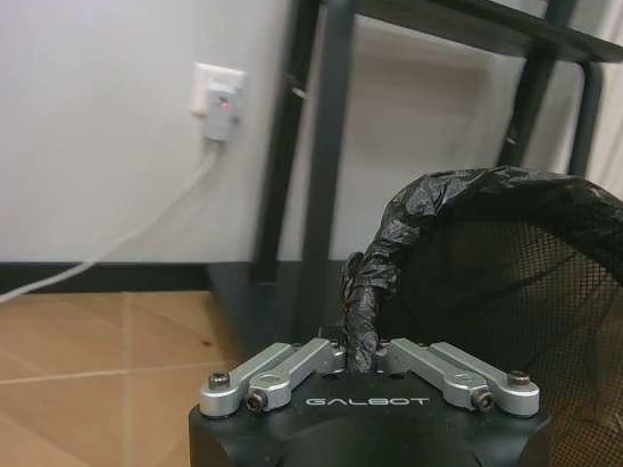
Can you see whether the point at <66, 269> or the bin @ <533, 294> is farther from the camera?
the point at <66, 269>
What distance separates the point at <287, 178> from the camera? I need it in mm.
about 752 millimetres
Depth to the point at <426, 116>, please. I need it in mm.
about 958 millimetres
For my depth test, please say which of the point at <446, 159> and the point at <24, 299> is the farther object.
the point at <446, 159>
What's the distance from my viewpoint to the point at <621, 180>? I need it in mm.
about 1032 millimetres
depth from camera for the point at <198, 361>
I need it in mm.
about 724 millimetres
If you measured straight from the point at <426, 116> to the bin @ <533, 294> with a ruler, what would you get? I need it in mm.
about 759 millimetres
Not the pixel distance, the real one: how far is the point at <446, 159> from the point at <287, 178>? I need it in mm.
about 452 millimetres
